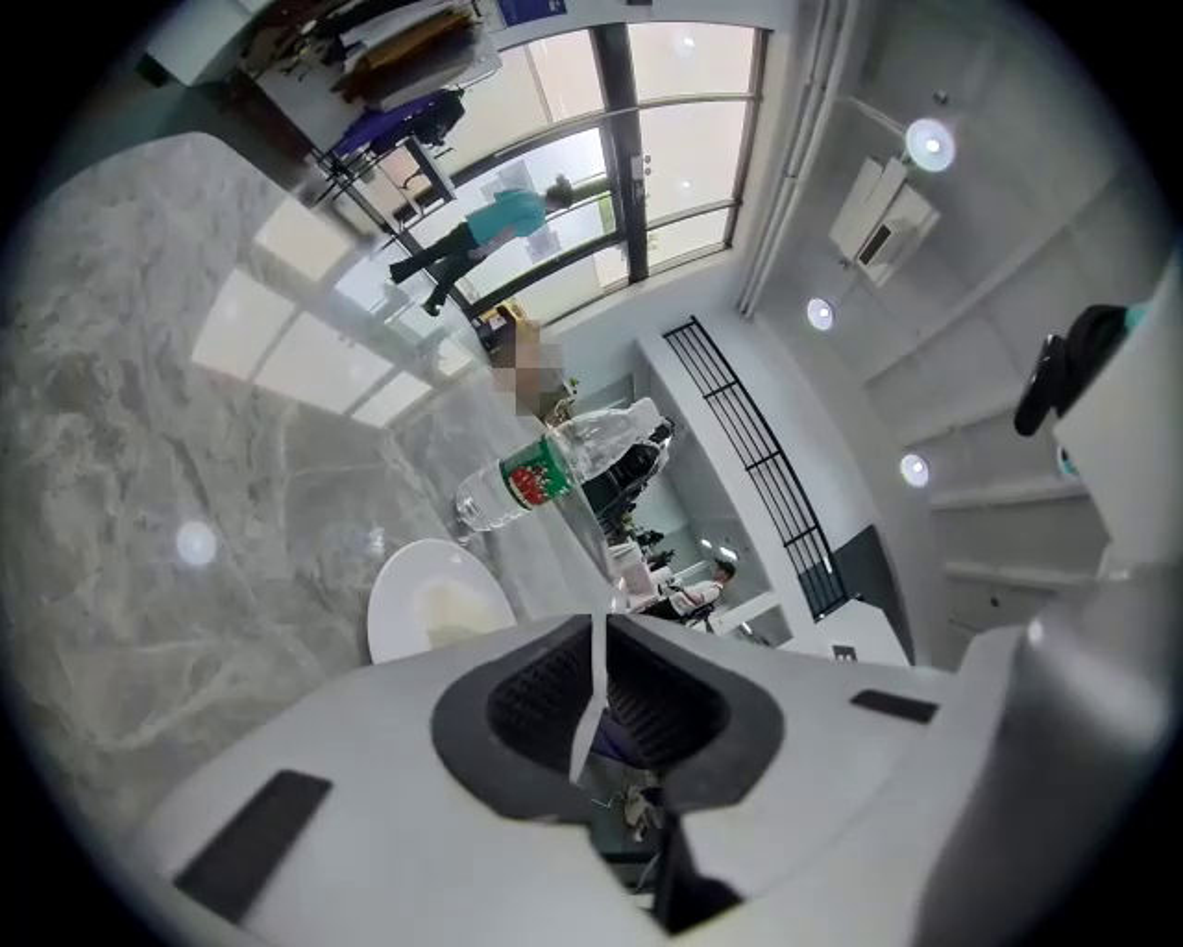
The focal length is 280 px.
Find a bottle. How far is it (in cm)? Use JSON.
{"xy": [585, 444], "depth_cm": 28.2}
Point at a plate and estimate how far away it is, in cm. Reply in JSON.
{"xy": [433, 596], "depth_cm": 20.7}
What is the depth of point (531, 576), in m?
0.391
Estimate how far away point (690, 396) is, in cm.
473.2
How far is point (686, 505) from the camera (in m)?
6.432
